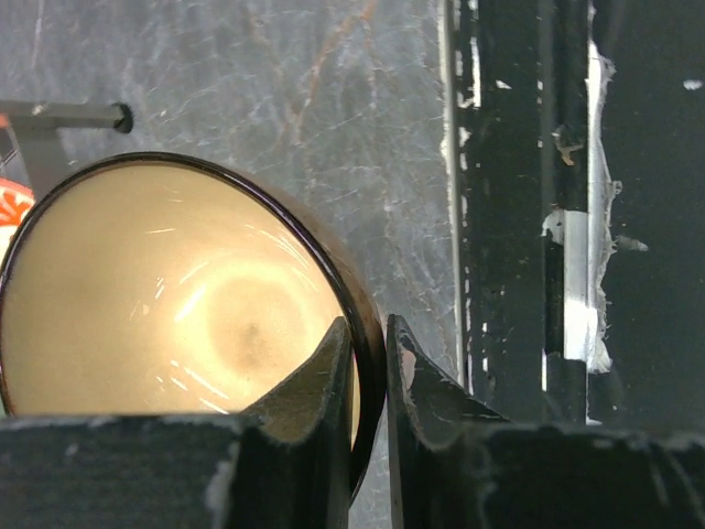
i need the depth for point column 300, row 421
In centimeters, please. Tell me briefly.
Point column 300, row 421 sits 7.3 cm from the camera.
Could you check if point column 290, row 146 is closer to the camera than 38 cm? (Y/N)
Y
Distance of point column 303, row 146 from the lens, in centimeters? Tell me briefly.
From the lens, point column 303, row 146 is about 28.6 cm away.
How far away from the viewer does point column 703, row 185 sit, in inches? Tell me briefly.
Looking through the camera, point column 703, row 185 is about 6.8 in away.
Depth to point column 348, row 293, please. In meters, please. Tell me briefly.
From where the picture was taken, point column 348, row 293 is about 0.125 m away.
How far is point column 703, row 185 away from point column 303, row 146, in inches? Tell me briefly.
Between point column 703, row 185 and point column 303, row 146, the distance is 8.0 in.
